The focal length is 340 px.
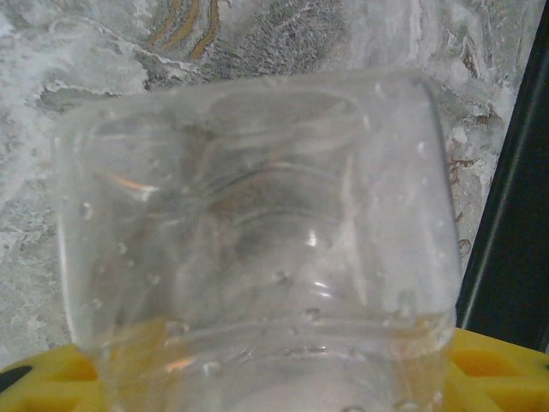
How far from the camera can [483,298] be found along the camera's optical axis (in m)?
0.17

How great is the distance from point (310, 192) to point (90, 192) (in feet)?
0.21

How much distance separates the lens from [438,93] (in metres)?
0.13

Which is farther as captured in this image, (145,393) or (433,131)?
(433,131)

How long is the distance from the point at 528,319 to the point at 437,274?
0.04 metres

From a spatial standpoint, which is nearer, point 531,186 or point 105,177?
point 105,177

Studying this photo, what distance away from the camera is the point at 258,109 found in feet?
0.31

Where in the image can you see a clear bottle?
[257, 240]

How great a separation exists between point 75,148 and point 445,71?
0.13 m

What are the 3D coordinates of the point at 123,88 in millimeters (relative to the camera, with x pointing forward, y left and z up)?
(78, 36, 27)

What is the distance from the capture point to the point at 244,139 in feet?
0.31

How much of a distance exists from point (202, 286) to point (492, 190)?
14.8 cm

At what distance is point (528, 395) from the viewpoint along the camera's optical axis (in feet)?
0.18

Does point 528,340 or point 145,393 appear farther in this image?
point 528,340

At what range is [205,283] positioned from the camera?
0.10 m

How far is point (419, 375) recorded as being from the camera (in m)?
0.07

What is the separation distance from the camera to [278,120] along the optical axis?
0.10m

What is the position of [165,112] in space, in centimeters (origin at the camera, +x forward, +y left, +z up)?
(8.3, 2.8, 2.4)
